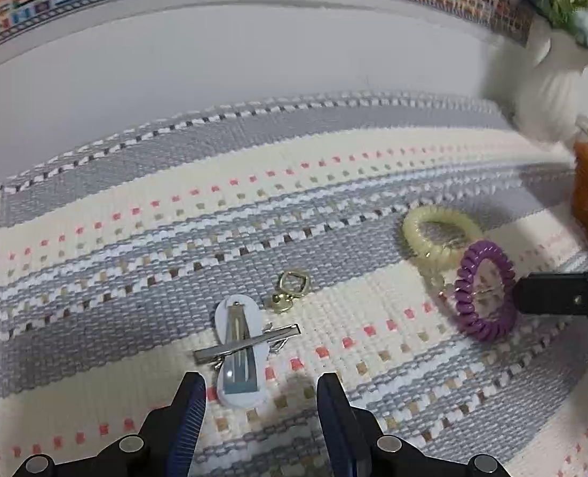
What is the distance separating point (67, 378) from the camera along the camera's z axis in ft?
0.378

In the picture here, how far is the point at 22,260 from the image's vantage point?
0.151m

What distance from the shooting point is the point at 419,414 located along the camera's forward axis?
122 mm

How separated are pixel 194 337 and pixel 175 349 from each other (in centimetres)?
1.1

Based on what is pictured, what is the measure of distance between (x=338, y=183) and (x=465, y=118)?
0.231 meters

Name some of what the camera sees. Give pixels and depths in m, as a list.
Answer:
- silver clip (248, 345): 0.136 m

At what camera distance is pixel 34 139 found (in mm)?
204

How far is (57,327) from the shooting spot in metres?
0.132

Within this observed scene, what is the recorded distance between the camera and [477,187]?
9.70 inches

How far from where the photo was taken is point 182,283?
0.157 m

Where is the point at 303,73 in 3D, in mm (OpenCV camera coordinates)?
(12, -154, 279)

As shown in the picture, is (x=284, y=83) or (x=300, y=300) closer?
(x=300, y=300)

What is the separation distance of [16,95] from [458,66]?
459 millimetres

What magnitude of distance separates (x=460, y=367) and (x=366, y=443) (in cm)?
9.2

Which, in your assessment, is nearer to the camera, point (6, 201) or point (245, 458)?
point (245, 458)

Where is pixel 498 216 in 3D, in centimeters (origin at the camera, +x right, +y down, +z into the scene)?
(16.1, -2.4, 22.4)

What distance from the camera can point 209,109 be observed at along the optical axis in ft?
0.818

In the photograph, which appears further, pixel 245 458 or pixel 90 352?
pixel 90 352
